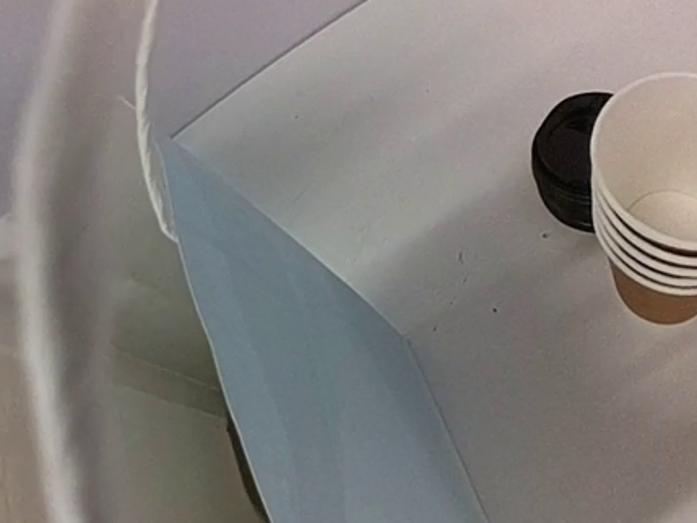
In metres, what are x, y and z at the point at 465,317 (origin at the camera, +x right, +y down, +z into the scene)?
(0.078, 0.037, 0.366)

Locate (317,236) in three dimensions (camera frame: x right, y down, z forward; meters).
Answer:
(-0.025, -0.020, 0.448)

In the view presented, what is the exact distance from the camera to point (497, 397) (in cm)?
33.4

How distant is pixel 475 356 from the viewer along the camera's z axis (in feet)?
1.16

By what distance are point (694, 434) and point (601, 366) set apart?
0.236 feet

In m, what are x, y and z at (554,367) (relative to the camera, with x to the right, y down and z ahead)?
(0.128, 0.064, 0.326)

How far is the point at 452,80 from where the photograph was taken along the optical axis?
0.46 m

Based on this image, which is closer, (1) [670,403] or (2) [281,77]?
(1) [670,403]

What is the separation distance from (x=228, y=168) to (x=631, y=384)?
402mm

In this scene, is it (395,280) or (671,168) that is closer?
(671,168)

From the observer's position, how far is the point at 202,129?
579 millimetres

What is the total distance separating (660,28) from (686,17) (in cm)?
2.9

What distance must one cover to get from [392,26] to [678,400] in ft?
1.37

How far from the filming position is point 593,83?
39.8 cm

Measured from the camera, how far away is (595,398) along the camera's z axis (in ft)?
1.01

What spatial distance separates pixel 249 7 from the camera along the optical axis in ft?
1.69

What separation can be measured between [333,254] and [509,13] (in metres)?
0.27

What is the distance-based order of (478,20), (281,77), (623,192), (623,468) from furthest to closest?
(281,77), (478,20), (623,468), (623,192)

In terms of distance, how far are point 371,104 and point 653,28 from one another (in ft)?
0.85

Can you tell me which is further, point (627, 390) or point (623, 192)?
point (627, 390)

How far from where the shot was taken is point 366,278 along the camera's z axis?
0.41m

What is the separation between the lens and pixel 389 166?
0.45 m

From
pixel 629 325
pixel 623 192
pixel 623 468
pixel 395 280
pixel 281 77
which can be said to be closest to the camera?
pixel 623 192
